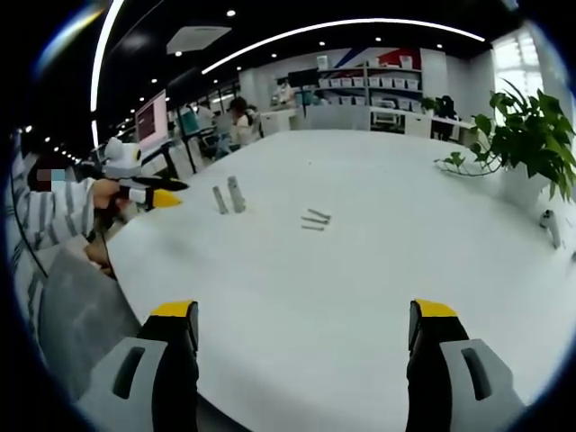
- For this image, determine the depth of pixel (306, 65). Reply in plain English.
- Approximately 410.4 cm.
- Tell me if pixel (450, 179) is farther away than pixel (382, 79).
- nope
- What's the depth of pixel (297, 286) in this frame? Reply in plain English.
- 23.0 cm.
